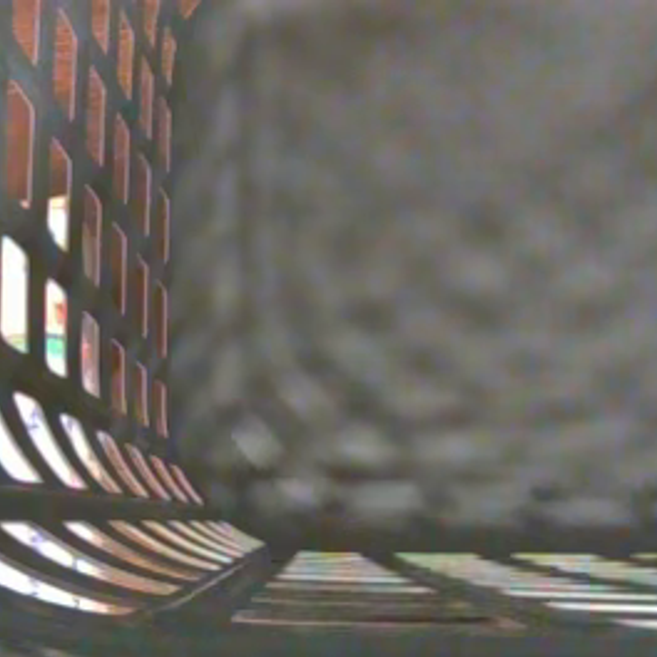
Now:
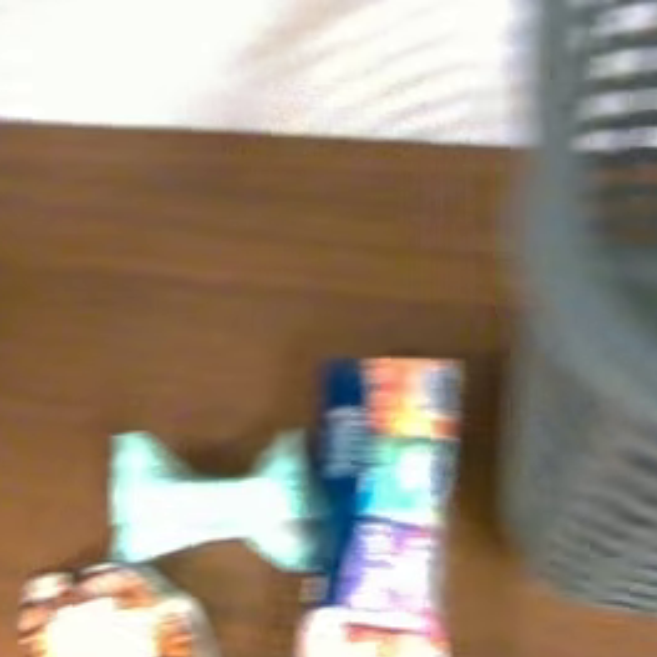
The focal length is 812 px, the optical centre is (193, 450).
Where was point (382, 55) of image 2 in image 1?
out of view
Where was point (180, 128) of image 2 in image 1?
out of view
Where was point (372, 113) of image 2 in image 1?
out of view
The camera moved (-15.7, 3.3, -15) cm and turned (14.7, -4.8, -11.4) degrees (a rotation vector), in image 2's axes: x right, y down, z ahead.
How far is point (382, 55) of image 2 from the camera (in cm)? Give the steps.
Match in image 1: out of view, so can't triangulate
Depth by eye ≈ 55.9 cm
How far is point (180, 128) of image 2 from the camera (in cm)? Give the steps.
Match in image 1: out of view, so can't triangulate
Depth by eye ≈ 65.9 cm
